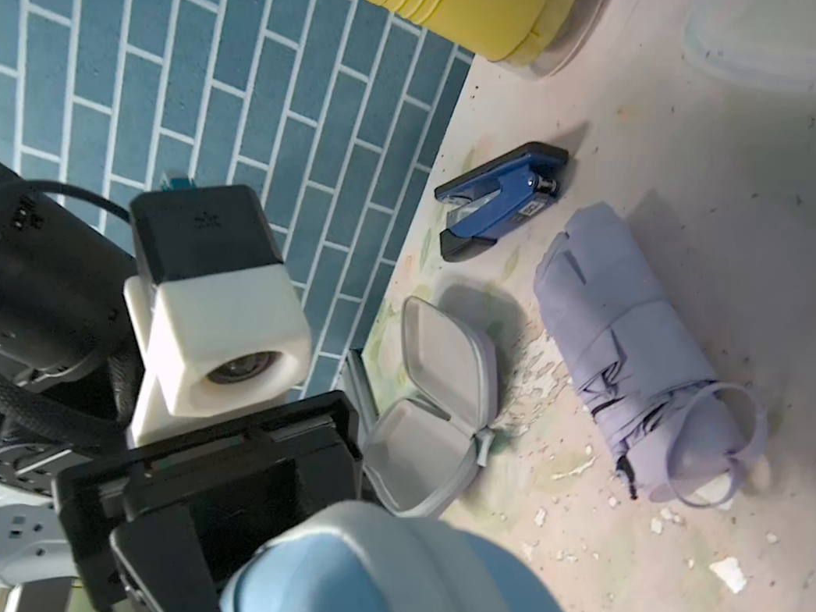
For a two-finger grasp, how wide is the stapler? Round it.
5 cm
